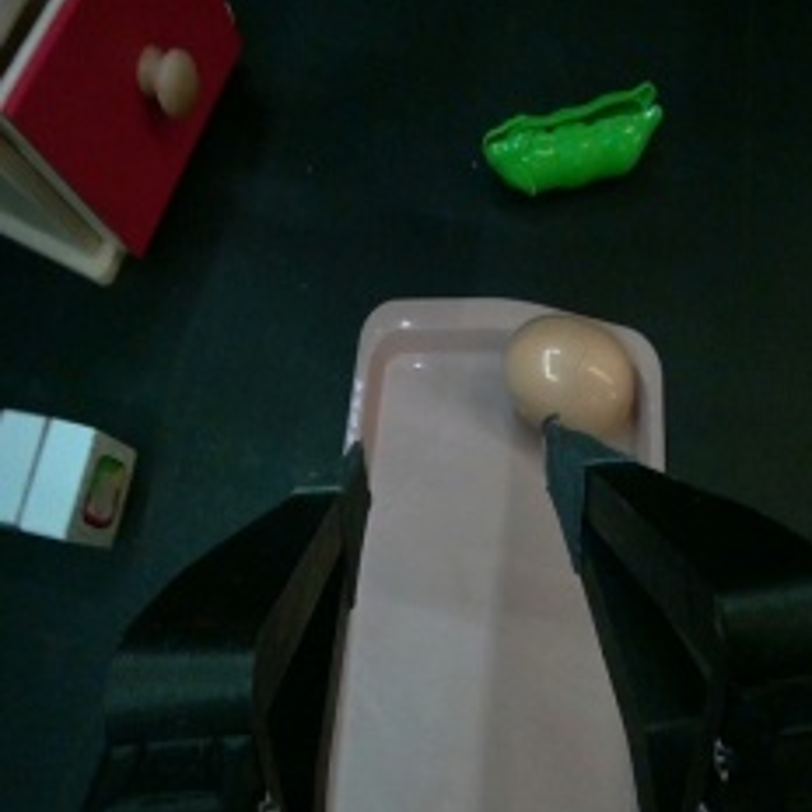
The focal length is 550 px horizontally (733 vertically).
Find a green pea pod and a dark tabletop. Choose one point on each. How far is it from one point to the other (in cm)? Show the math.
Green pea pod: at (575, 141), depth ≈ 28.8 cm
Dark tabletop: at (771, 239), depth ≈ 29.7 cm
Gap in the image plane ≈ 11.7 cm
Depth gap = 29.7 - 28.8 = 0.9 cm
Distance = √(gap in the image plane² + depth gap²) = √(11.7² + 0.9²) = 11.7 cm
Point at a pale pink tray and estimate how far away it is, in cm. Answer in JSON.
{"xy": [456, 624], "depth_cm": 25.0}
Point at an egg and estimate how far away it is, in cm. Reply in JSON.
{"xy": [568, 372], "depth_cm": 24.2}
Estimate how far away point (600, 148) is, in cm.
28.9
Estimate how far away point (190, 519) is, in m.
0.266
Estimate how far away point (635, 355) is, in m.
0.272
